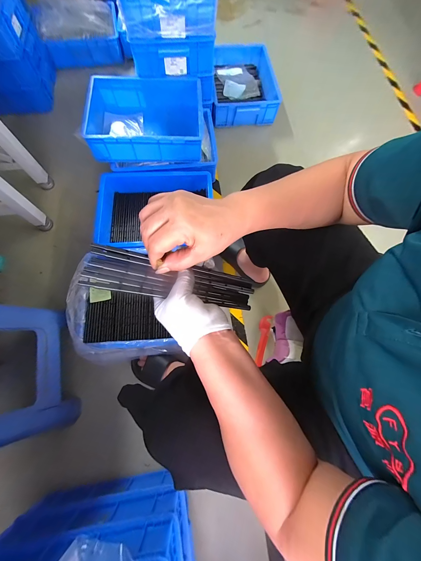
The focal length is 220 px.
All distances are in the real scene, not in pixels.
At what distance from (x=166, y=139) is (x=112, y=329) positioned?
66.2cm

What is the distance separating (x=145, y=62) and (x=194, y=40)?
199 millimetres

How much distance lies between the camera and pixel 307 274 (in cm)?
44.0

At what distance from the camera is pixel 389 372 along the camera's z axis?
0.183m

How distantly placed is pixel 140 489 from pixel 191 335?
1.913ft

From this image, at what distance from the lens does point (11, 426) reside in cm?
46.7

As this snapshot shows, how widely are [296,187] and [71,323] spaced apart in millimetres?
677

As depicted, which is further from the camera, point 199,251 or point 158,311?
point 158,311

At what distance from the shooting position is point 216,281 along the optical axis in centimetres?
32.0

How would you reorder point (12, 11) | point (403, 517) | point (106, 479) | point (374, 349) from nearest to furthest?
point (403, 517)
point (374, 349)
point (106, 479)
point (12, 11)

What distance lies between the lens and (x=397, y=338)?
0.189 m

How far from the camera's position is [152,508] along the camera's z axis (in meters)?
0.483

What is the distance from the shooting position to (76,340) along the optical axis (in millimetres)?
635

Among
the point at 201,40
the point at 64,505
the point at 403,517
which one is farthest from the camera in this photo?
the point at 201,40

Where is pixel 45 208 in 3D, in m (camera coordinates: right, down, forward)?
(-0.646, -0.283, 0.866)

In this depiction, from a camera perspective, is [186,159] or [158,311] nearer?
[158,311]

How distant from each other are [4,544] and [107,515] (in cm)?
18.8

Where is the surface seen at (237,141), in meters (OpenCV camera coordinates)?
(0.133, -0.684, 1.089)

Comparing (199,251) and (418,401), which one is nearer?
(418,401)

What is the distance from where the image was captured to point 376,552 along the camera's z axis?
140 millimetres

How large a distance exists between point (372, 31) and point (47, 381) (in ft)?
8.662

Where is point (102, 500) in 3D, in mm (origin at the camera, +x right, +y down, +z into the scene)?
(-255, 519, 520)

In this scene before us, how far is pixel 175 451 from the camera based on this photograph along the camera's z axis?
0.896 feet
